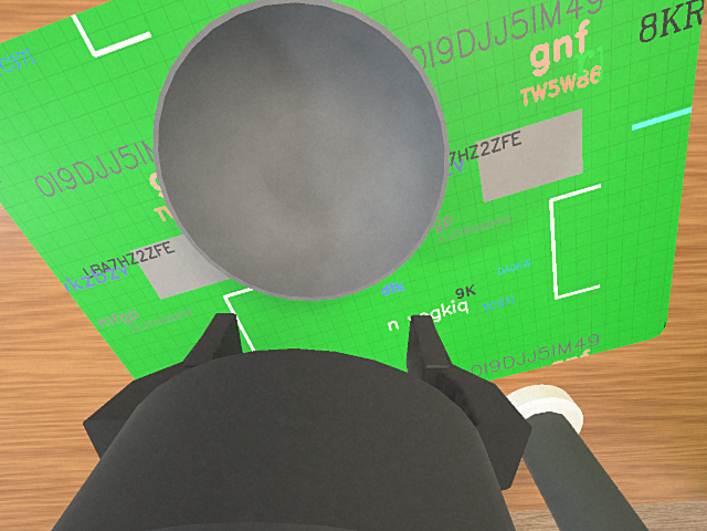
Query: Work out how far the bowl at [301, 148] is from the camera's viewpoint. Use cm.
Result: Maybe 24.2 cm.
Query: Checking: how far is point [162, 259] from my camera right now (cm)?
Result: Close to 27.7 cm.
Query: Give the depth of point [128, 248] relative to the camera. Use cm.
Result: It's 27.2 cm away.
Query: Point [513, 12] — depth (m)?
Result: Approximately 0.217 m.
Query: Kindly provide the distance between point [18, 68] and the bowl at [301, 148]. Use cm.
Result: roughly 18.4 cm
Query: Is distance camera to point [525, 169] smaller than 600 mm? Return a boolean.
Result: true
